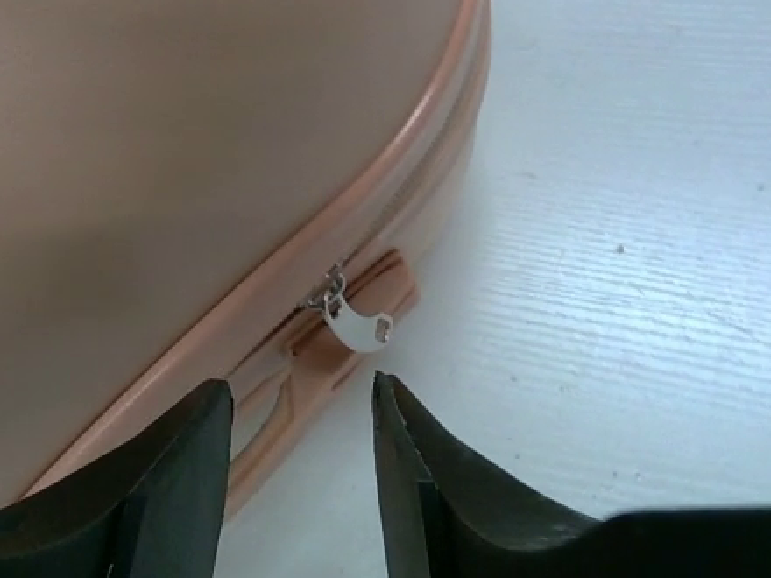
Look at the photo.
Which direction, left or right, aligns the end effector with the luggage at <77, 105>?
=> left
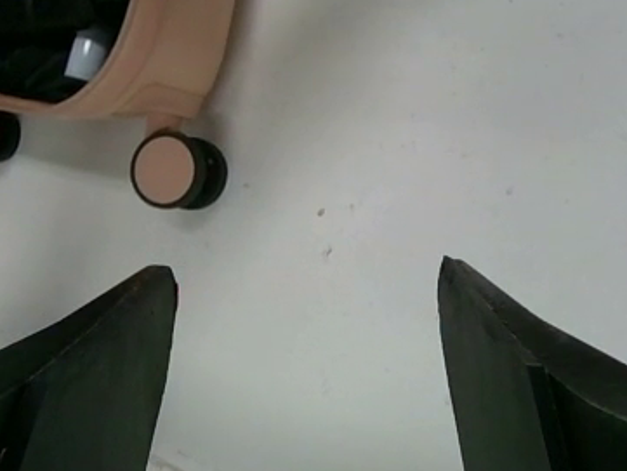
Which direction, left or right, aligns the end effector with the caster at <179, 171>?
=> left
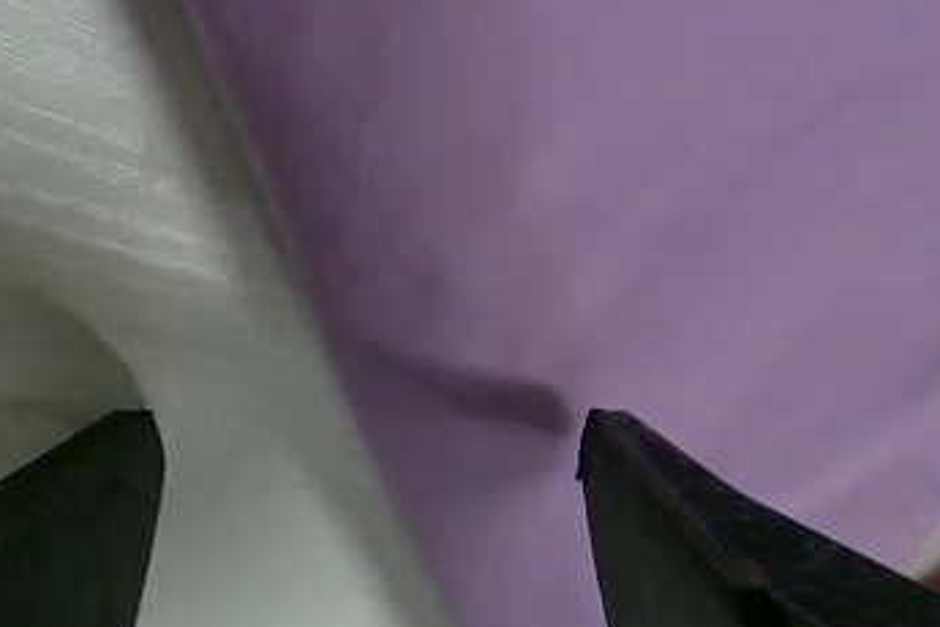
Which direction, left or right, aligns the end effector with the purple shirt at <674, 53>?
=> right
